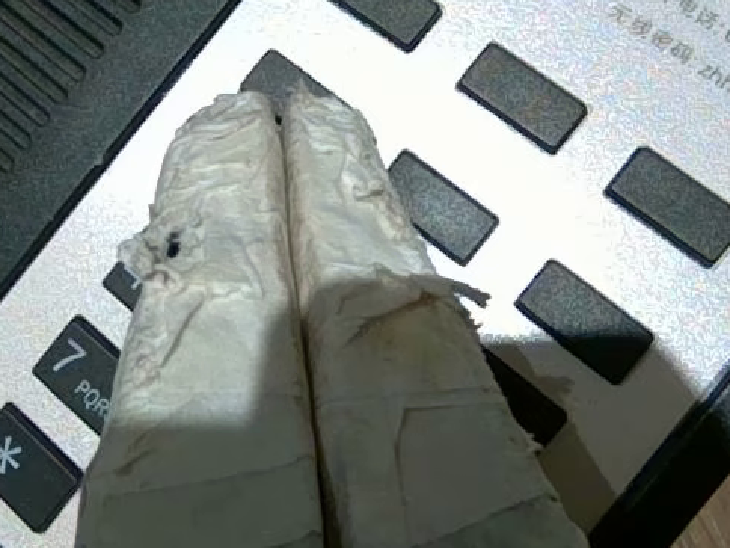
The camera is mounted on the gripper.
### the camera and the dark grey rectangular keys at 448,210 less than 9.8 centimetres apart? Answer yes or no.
No

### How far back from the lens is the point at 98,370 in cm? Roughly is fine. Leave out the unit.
13

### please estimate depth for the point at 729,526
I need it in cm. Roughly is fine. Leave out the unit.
17

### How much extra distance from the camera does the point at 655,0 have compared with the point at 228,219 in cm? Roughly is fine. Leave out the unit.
3

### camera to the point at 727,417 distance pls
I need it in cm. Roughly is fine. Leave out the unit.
12

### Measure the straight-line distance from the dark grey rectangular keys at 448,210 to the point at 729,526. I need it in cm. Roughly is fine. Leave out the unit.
8

